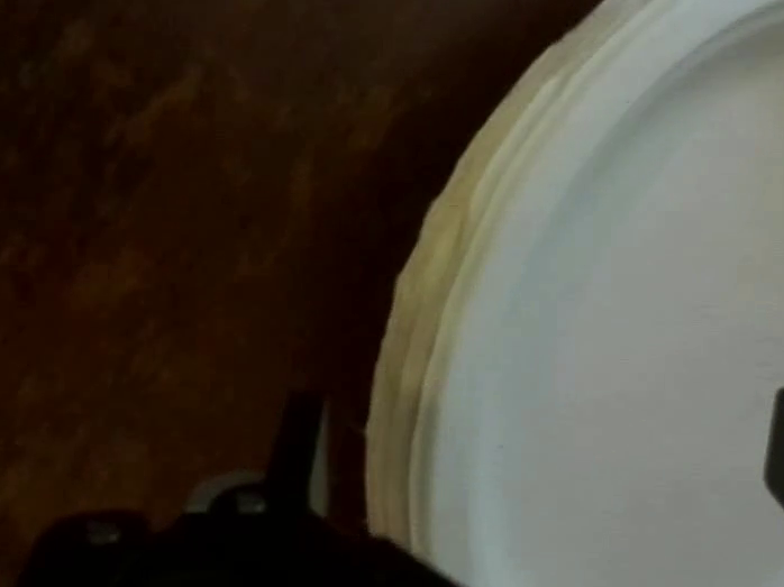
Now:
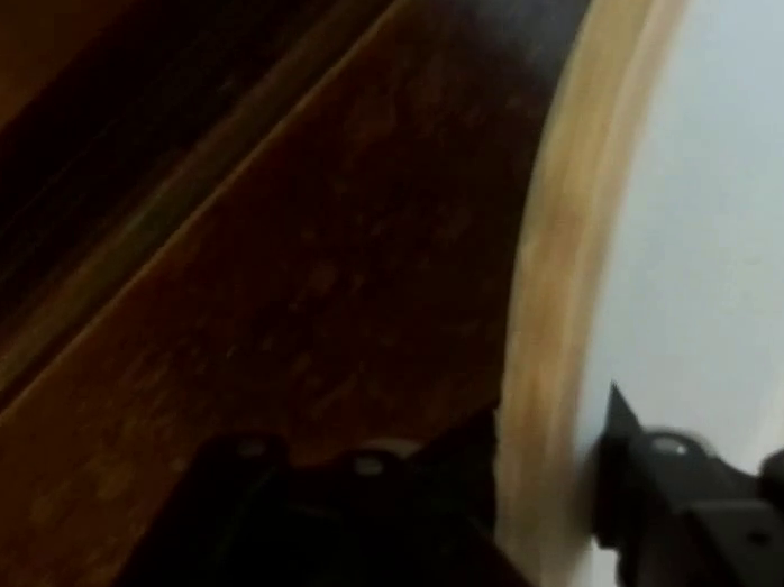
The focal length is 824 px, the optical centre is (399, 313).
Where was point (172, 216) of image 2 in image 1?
out of view
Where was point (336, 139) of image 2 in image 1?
out of view
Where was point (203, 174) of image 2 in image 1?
out of view
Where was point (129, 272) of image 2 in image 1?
out of view
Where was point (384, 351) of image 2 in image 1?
[246, 19]
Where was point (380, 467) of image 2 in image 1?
on the gripper
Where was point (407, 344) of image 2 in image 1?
[289, 4]
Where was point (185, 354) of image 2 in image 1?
out of view
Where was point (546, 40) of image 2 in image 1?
out of view
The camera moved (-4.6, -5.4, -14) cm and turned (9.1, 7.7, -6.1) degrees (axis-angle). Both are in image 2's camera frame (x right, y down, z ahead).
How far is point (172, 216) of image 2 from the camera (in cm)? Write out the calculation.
In image 1: out of view, so can't triangulate
Depth by eye ≈ 26.7 cm
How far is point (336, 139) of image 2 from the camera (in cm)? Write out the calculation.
In image 1: out of view, so can't triangulate
Depth by eye ≈ 29.0 cm
